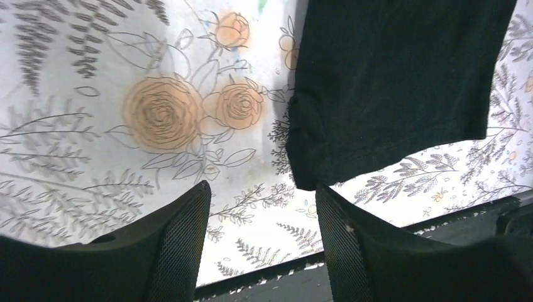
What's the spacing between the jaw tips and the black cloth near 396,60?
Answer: Around 121 mm, I'd say.
